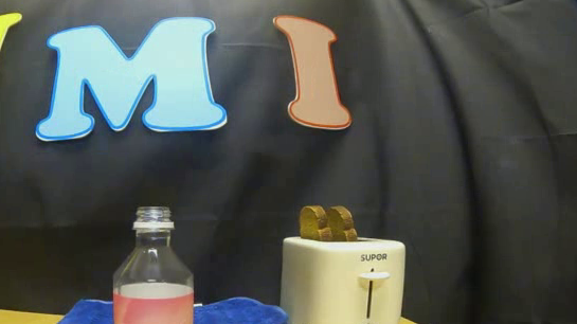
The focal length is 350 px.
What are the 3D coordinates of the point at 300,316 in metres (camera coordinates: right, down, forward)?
(0.025, 0.205, 0.375)

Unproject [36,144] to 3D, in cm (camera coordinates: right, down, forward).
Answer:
(-41.8, -5.7, 46.6)

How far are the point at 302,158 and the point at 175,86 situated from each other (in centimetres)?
26.3

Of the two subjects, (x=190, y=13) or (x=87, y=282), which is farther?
(x=190, y=13)

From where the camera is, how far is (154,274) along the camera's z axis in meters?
0.183

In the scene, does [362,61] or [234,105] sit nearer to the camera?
[234,105]

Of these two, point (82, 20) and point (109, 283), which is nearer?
point (109, 283)

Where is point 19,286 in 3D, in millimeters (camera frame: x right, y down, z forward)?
(-450, 229, 404)

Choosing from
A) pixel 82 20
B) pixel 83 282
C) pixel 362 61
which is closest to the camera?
pixel 83 282

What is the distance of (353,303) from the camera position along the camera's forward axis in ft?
1.086

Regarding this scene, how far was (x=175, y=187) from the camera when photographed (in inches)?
20.65

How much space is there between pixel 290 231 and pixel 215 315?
215mm

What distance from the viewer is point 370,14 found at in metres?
0.777

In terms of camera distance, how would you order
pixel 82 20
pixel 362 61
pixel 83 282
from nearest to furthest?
pixel 83 282 < pixel 82 20 < pixel 362 61

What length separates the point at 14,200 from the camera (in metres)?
0.433

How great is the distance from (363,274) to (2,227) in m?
0.572

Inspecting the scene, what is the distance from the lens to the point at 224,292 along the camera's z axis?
51.9 centimetres

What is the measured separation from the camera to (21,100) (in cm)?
47.7

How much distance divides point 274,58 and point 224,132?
0.212 meters

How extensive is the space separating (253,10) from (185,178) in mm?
447

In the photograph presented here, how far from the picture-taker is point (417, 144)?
69.8 centimetres

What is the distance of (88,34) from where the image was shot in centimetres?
54.7

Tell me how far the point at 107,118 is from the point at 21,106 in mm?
178
